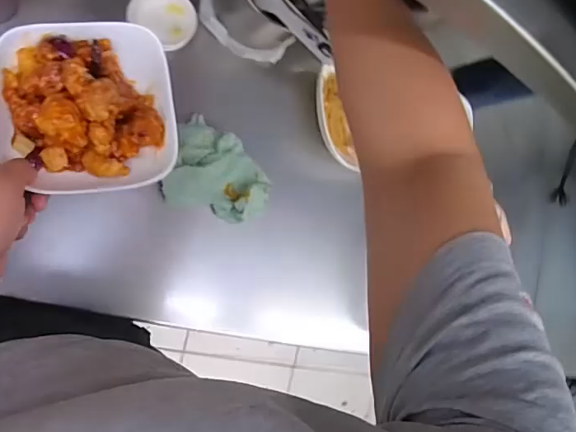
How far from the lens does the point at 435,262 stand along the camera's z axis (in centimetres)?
26.4

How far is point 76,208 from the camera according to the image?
68.3 centimetres

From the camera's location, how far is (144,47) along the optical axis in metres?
0.412

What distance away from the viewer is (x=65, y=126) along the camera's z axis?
0.342 metres

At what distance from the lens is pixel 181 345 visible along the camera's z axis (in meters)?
1.382

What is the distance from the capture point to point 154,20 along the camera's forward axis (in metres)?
0.512

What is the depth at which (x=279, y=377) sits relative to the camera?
1.635m

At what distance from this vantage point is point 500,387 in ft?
0.663

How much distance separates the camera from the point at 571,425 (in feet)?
0.621
